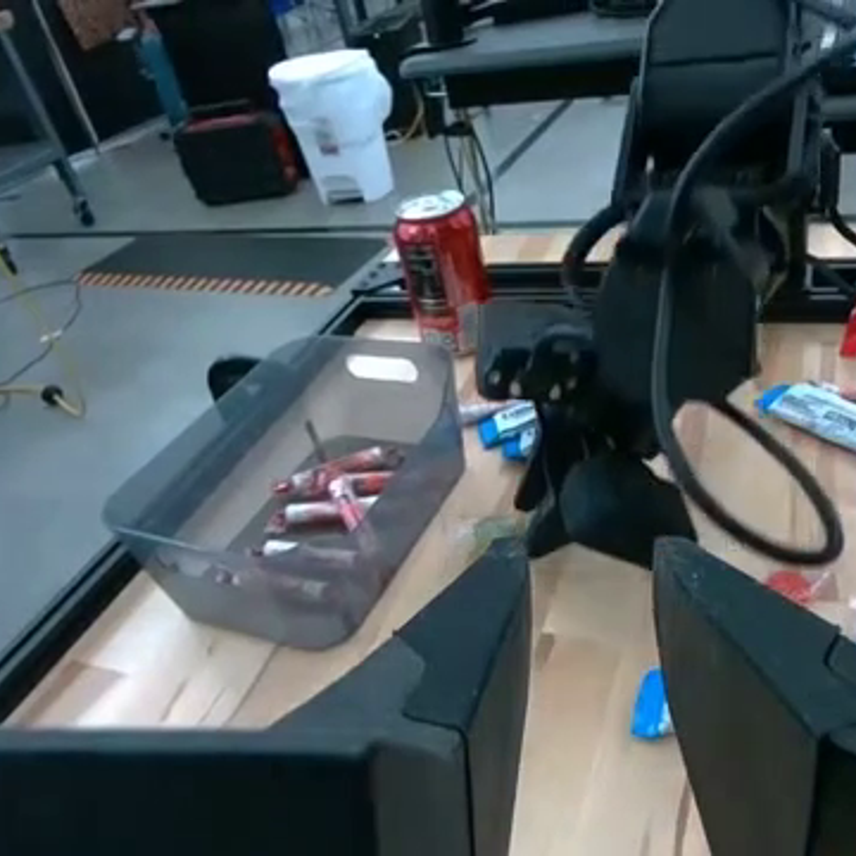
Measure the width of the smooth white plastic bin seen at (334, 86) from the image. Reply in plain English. Around 0.44 meters, I'd say.
